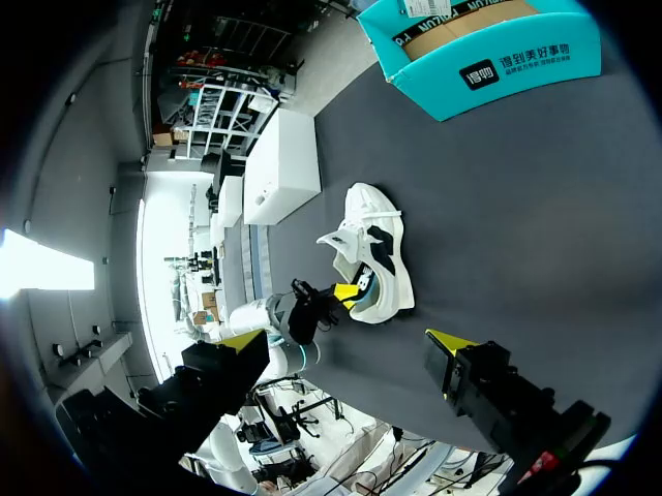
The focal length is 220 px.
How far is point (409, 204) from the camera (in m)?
0.41
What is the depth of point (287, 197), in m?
0.63
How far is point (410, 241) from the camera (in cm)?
40.8
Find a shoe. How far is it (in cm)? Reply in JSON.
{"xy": [366, 242], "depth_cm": 38.9}
